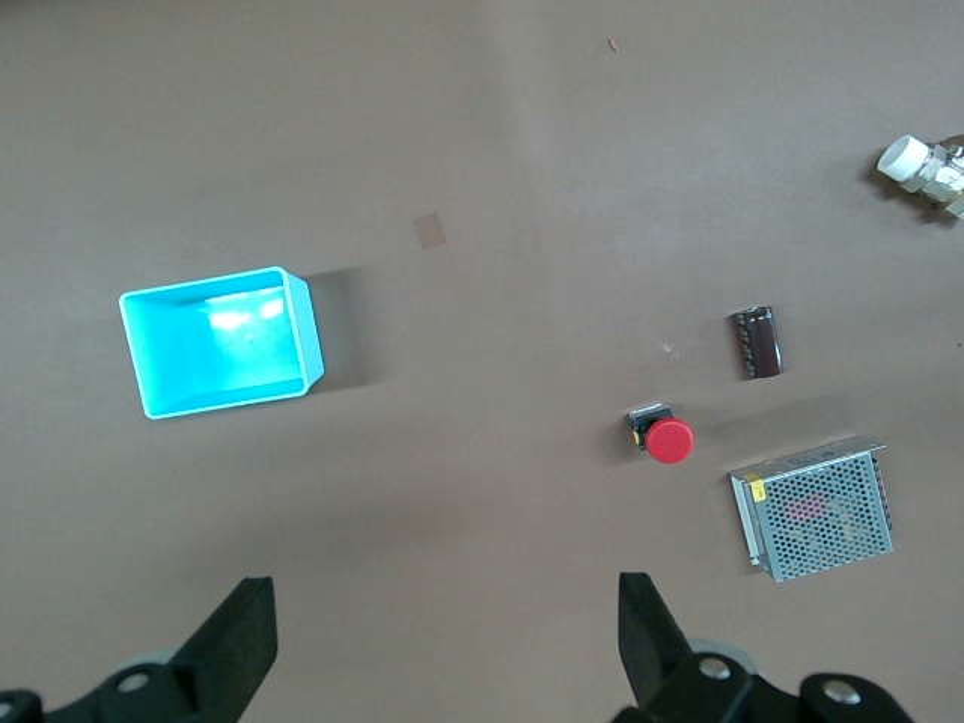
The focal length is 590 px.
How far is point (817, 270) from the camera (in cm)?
53.4
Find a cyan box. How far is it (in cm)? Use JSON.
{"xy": [220, 341], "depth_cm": 55.7}
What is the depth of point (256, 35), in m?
0.525
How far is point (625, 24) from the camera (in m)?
0.516
